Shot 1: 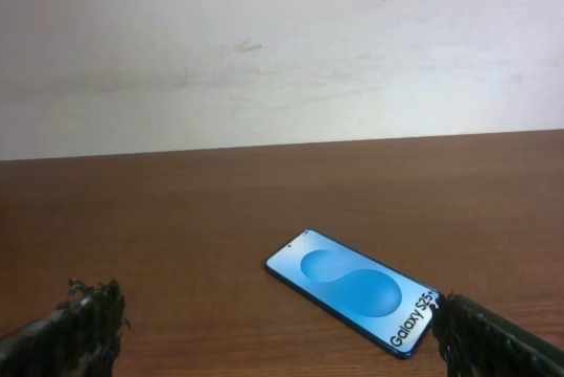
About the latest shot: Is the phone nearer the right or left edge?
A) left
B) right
B

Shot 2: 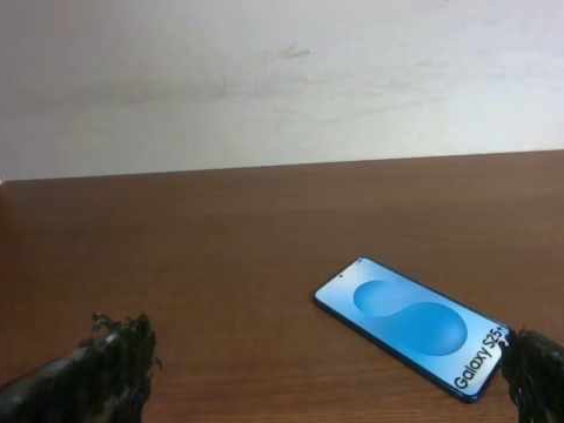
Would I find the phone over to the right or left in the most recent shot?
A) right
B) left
A

